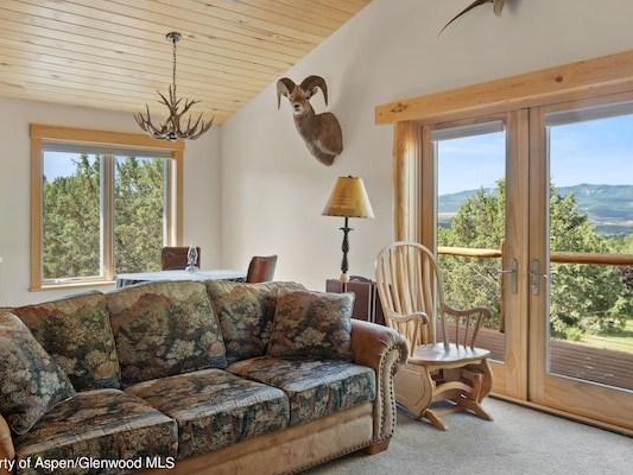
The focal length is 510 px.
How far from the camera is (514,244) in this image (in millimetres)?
3651

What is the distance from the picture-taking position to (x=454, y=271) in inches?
159

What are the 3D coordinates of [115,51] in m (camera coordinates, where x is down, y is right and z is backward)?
(-1.60, -1.73, -4.27)

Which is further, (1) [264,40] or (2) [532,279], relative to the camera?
(1) [264,40]

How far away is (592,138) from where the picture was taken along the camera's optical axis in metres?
3.32

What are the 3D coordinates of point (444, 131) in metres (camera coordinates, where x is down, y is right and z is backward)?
(-0.83, 1.00, -4.02)

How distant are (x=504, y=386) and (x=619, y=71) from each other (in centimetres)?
218

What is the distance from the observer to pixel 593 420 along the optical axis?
10.7 feet

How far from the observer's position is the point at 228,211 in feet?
20.5

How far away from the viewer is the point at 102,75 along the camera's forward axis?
4.63 m

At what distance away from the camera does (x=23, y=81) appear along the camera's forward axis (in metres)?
4.52

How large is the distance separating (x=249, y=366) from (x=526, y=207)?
2.19 meters

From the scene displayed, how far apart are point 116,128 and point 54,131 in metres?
0.66

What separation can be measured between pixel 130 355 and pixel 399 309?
182 cm

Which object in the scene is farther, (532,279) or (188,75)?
(188,75)

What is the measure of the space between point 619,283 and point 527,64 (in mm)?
1524

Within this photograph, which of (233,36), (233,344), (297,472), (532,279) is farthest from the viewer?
(233,36)

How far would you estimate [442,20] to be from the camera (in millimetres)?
3916

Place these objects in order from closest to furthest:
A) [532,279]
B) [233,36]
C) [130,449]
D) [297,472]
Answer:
[130,449] → [297,472] → [532,279] → [233,36]

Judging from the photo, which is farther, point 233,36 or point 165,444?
point 233,36

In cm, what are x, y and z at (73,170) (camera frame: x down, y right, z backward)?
(-72, -260, -530)

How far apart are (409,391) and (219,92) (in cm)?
370

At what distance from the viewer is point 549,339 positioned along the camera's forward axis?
11.5 feet
